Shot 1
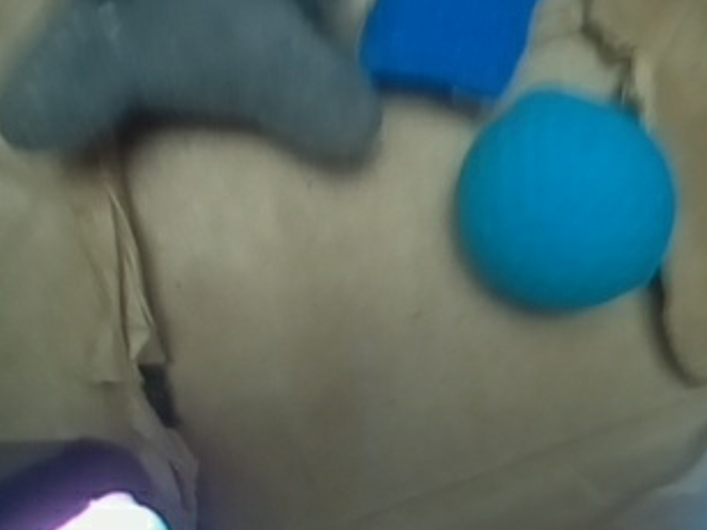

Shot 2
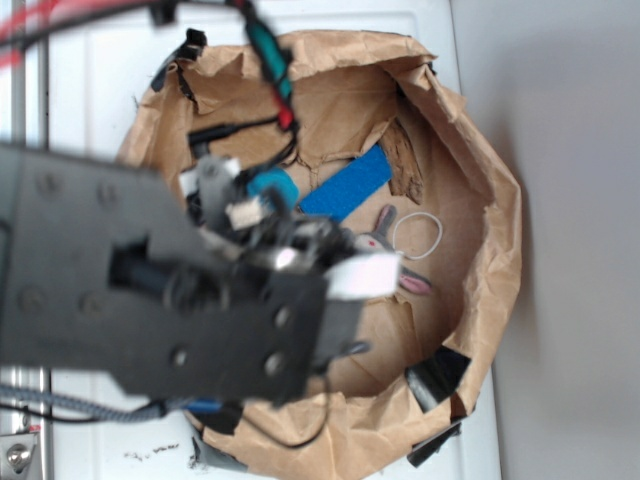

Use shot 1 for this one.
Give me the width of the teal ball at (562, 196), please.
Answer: 1.5 in
